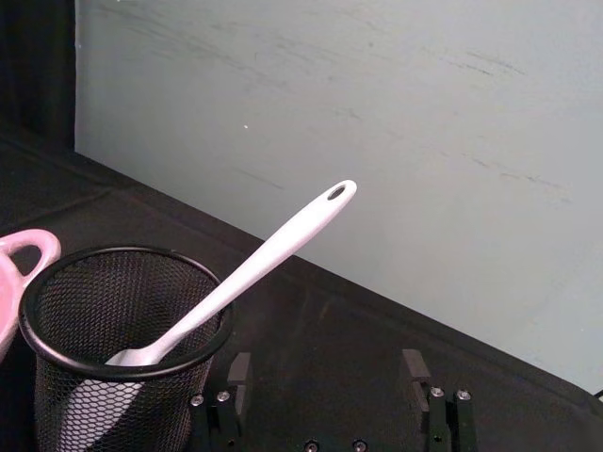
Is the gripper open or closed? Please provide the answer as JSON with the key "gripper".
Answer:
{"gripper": "open"}
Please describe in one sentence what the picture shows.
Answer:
A white utensil leans in a black mesh container on a dark surface, with part of a pink object at the left, a pale grey panel behind, and two black gripper fingers at the bottom.
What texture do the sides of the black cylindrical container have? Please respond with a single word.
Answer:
Mesh
Can you see whether pixel (347, 263) or pixel (381, 71) is farther from the camera?
Answer:
pixel (347, 263)
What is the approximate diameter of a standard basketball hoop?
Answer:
About 46 centimetres (18 inches)
